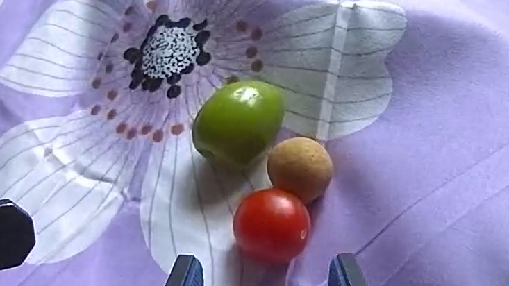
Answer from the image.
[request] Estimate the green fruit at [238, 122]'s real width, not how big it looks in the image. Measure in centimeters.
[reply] Looks like 3.3 centimeters.
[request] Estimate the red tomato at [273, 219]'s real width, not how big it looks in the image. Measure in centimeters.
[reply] Looks like 2.7 centimeters.
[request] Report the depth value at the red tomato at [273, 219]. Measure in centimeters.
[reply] Its depth is about 14.8 centimeters.
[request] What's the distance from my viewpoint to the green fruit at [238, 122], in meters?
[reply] Maybe 0.169 meters.
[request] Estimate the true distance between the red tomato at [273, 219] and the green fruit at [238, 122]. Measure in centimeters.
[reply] Straight line: 4.4 centimeters.
